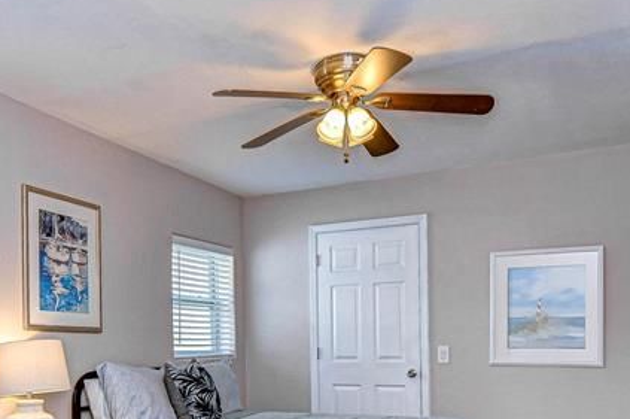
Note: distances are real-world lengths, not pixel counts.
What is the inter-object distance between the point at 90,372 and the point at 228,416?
36.6 inches

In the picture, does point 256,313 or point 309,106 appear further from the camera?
point 256,313

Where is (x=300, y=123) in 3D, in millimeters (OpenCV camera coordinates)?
(-82, -374, 3240)

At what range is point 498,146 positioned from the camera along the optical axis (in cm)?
479

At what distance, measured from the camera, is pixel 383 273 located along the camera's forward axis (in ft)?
17.8

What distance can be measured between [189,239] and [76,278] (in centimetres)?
130

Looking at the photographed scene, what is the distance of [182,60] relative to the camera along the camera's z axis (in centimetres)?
320

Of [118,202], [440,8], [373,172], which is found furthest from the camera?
[373,172]

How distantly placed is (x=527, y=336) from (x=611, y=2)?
2.67 meters

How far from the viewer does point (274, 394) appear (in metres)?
5.61

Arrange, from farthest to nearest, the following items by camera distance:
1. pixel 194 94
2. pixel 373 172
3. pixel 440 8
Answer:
pixel 373 172, pixel 194 94, pixel 440 8

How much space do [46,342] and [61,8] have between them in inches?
60.5

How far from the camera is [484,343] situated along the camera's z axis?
16.5ft

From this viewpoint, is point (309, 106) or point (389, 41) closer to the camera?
point (389, 41)

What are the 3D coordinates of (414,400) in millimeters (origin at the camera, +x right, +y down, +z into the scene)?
(741, 1451, 5141)

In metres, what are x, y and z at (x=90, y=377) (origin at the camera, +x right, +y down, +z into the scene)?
(-1.31, 0.97, 3.79)

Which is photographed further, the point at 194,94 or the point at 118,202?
the point at 118,202

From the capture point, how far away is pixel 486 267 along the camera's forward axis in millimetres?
5103

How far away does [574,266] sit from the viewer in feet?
16.0

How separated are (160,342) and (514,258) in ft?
8.38

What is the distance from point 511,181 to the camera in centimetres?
514

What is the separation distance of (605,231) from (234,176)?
2605mm

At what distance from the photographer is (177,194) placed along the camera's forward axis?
502 centimetres
